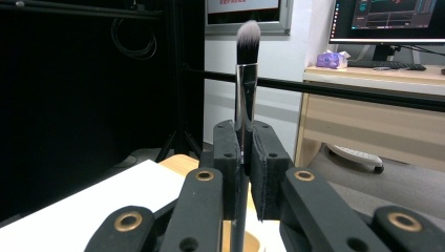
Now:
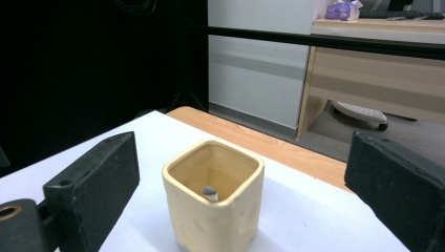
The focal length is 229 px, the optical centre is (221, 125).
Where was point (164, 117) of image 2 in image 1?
[158, 166]
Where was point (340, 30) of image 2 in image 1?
[331, 78]
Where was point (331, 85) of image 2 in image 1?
[325, 128]
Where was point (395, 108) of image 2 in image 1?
[389, 153]
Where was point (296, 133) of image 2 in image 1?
hidden
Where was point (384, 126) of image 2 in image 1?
[380, 169]
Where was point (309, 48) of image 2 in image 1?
[302, 94]
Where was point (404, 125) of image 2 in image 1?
[399, 168]
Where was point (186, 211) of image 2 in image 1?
out of view
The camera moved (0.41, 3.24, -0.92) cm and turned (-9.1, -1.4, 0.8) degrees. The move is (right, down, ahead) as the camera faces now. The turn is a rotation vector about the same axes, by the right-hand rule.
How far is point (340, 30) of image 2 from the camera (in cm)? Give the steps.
Same point in image 1: (331, 78)
Lens distortion: small
With the camera's turn undone = (331, 78) rotated by (9.1, 1.4, -0.8) degrees = (343, 36)
Disparity in y = 36 - 30 = 6 px, too small to triangulate
Depth ≈ 108.8 cm
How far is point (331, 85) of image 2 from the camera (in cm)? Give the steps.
Same point in image 1: (325, 128)
Lens distortion: small
With the camera's turn undone = (325, 128) rotated by (9.1, 1.4, -0.8) degrees = (333, 90)
Disparity in y = 90 - 85 = 5 px, too small to triangulate
Depth ≈ 128.6 cm
